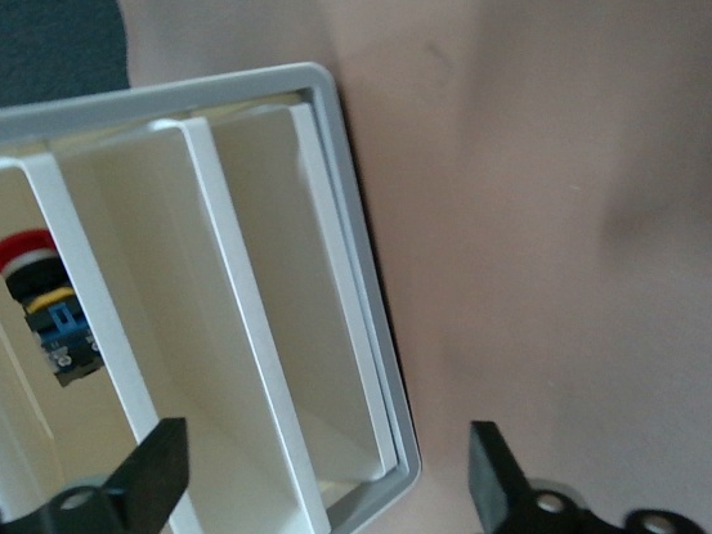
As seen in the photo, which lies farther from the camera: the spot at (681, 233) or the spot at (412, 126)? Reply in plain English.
That's the spot at (412, 126).
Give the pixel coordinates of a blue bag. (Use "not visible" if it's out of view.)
not visible
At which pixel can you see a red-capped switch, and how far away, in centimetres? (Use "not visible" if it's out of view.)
(45, 306), 24.5 cm
